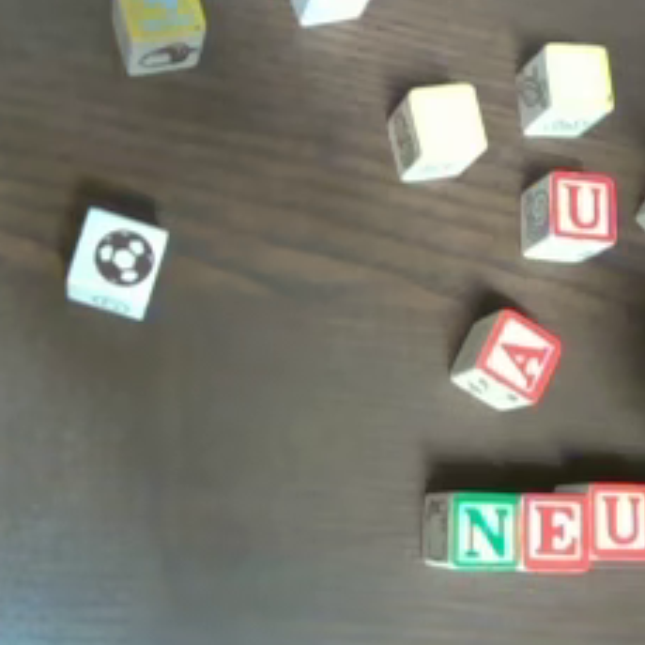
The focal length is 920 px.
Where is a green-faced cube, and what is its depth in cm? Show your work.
Pixel: (471, 519)
Opposite edges: (423, 532), (516, 532)
Apparent span = 516 - 423 = 93 px
Physical span ~ 3.7 cm
Distance = focal length * physical span / apparent span = 920 * 3.7 / 93 = 36.6 cm
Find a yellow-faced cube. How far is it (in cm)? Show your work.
Pixel: (159, 15)
Opposite edges: (117, 25), (203, 11)
Apparent span = sqrt((203 - 117)**2 + (25 - 11)**2) = 87 px
Physical span ~ 3.4 cm
Distance = focal length * physical span / apparent span = 920 * 3.4 / 87 = 36.0 cm
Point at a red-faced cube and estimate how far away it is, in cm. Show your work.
Pixel: (573, 198)
Opposite edges: (522, 216), (615, 216)
Apparent span = 615 - 522 = 93 px
Physical span ~ 3.9 cm
Distance = focal length * physical span / apparent span = 920 * 3.9 / 93 = 38.6 cm
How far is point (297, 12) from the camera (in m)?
0.400
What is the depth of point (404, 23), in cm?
41.6
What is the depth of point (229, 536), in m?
0.364
